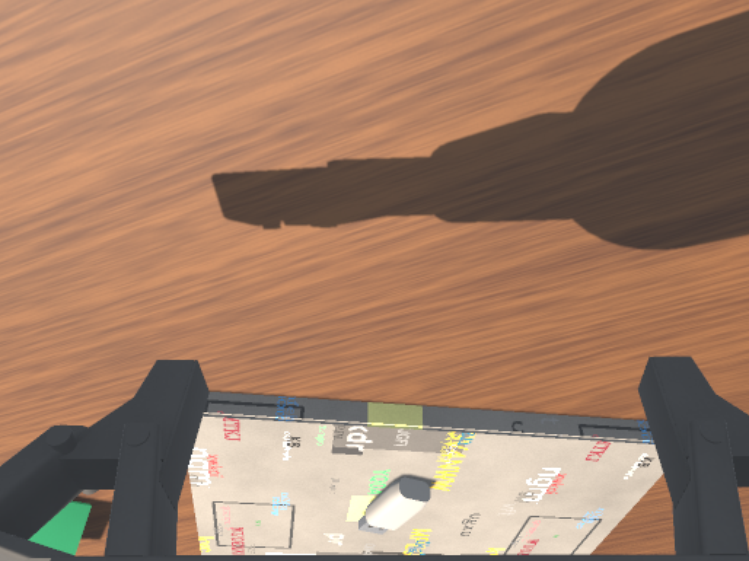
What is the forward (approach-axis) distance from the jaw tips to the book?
0.048m.
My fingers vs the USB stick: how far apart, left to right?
0.009m to the left.
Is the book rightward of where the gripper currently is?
Yep.
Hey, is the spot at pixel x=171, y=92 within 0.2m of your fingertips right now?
Yep.
